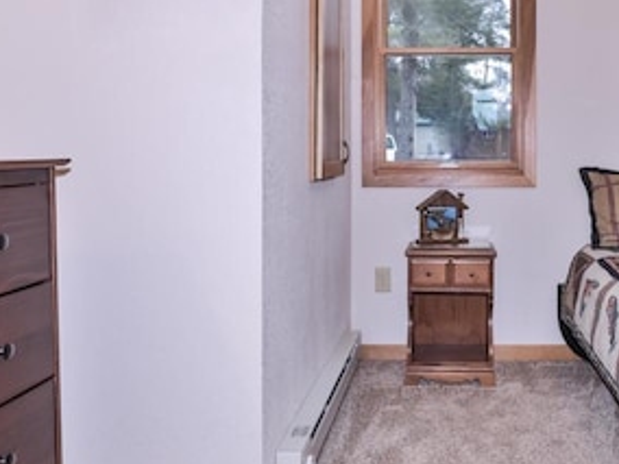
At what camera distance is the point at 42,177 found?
1509 millimetres

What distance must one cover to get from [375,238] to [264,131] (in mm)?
1745

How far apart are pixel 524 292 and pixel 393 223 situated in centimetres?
70

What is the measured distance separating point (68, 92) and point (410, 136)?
6.27 feet

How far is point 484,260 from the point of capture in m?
3.18

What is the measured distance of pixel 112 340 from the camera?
80.8 inches

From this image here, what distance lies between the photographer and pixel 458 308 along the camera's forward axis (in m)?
3.36

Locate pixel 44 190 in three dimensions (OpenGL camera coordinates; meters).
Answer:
(-0.48, 0.08, -1.52)

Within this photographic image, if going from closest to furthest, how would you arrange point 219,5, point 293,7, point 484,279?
1. point 219,5
2. point 293,7
3. point 484,279

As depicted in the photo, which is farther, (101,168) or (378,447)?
(378,447)

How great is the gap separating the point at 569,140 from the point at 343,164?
110 cm

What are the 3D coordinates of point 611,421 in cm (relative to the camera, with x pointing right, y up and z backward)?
(109, -69, -270)

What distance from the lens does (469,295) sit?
10.7ft

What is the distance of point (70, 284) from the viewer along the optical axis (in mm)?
2058

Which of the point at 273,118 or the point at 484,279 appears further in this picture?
the point at 484,279

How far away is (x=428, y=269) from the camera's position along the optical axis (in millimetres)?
3233

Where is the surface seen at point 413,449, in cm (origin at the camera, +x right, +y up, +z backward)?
(35, -71, -256)

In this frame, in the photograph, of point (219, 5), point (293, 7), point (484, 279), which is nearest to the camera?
point (219, 5)

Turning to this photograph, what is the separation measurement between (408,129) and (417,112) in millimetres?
94

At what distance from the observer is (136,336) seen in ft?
6.68

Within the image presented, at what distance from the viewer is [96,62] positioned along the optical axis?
1989 millimetres

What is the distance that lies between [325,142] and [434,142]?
1.01m

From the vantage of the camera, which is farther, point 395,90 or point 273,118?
point 395,90
